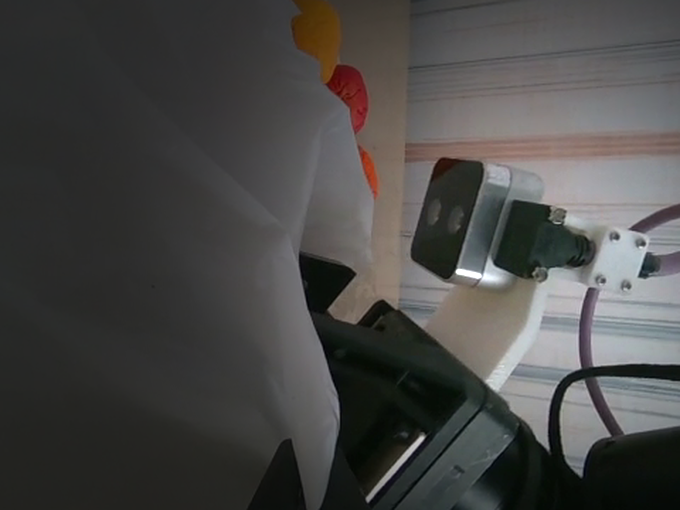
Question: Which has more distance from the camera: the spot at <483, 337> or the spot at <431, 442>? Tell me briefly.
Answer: The spot at <483, 337>, it's more distant.

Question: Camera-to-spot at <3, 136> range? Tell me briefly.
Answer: It's roughly 7.6 inches from the lens.

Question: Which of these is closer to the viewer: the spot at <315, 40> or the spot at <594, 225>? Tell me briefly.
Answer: The spot at <594, 225> is nearer.

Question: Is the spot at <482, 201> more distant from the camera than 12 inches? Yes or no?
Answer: no

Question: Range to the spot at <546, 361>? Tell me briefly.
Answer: I'd say 29.1 inches.

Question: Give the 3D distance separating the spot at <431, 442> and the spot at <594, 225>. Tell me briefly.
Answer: Estimated: 3.6 inches.

